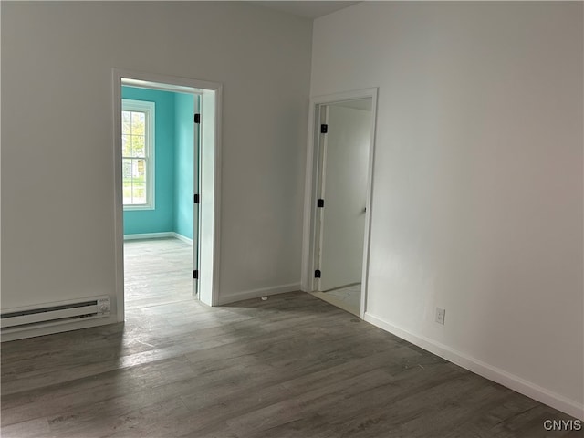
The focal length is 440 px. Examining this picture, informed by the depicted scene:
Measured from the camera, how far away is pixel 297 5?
4.03 m

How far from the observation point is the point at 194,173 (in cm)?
430

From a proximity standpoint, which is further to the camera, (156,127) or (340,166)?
(156,127)

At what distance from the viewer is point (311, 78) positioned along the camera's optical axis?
4.51 m

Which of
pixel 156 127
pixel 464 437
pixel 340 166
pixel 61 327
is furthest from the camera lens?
pixel 156 127

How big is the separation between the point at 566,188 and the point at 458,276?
3.13ft

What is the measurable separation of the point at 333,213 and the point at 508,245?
215cm

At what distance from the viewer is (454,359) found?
3.19 metres

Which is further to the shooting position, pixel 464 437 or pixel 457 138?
pixel 457 138

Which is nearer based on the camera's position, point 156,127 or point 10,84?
point 10,84

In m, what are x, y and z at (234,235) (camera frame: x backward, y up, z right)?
(-4.26, -0.16, -0.57)

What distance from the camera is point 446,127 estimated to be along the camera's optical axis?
10.5ft

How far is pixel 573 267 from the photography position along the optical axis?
2523mm

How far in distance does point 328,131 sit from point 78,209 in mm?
2498

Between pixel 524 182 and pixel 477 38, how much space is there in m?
1.04

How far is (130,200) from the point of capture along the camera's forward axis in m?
7.22

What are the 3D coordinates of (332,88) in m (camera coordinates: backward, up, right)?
(-4.25, 1.27, 0.40)

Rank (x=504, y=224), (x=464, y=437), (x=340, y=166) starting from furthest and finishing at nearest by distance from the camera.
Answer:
(x=340, y=166), (x=504, y=224), (x=464, y=437)

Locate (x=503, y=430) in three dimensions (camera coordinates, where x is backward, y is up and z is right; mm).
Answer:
(-2406, -1164, 1164)

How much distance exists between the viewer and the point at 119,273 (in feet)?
12.0

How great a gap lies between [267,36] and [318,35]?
562mm

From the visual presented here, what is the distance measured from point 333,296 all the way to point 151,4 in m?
3.23

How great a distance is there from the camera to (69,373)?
9.29 feet
